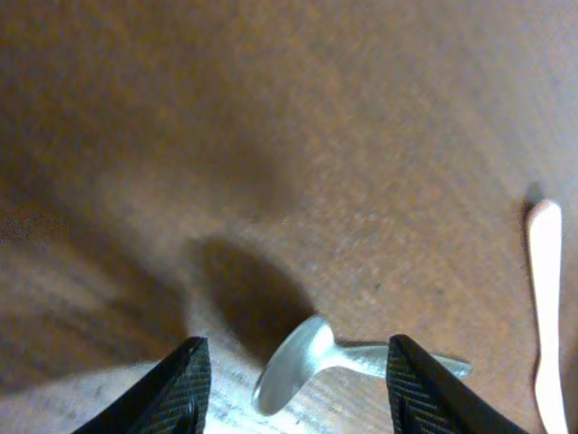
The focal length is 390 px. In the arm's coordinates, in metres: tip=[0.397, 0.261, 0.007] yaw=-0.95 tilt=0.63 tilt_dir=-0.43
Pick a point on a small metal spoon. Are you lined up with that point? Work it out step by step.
Small metal spoon: pixel (308, 353)
Spot straight below the gripper: (260, 326)
Gap right in the picture: about 0.017 m
Gap up in the picture: about -0.013 m
Picture right, in the arm's axes = (cos(yaw), sin(yaw)) = (cos(-0.95), sin(-0.95)) = (0.582, -0.813)
Picture up, in the arm's axes = (-sin(yaw), cos(yaw)) = (0.813, 0.582)
Move = gap right * picture right + gap up * picture up = 0.017 * (0.582, -0.813) + (-0.013) * (0.813, 0.582) = (-0.001, -0.021) m
Target = tip + move = (0.397, 0.261) + (-0.001, -0.021) = (0.396, 0.240) m
Length of the move = sqrt((-0.001)^2 + (-0.021)^2) = 0.021 m
Lined up (within 0.02 m)? 0.021 >= 0.02, so no
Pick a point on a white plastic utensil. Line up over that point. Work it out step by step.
White plastic utensil: pixel (544, 217)
Spot straight below the gripper: (260, 326)
Gap right in the picture: about 0.151 m
Gap up in the picture: about 0.020 m
Picture right, in the arm's axes = (cos(yaw), sin(yaw)) = (cos(-0.95), sin(-0.95)) = (0.582, -0.813)
Picture up, in the arm's axes = (-sin(yaw), cos(yaw)) = (0.813, 0.582)
Move = gap right * picture right + gap up * picture up = 0.151 * (0.582, -0.813) + 0.020 * (0.813, 0.582) = (0.104, -0.111) m
Target = tip + move = (0.397, 0.261) + (0.104, -0.111) = (0.501, 0.150) m
Length of the move = sqrt(0.104^2 + (-0.111)^2) = 0.152 m
Lined up to begin with (within 0.02 m)? 0.152 >= 0.02, so no
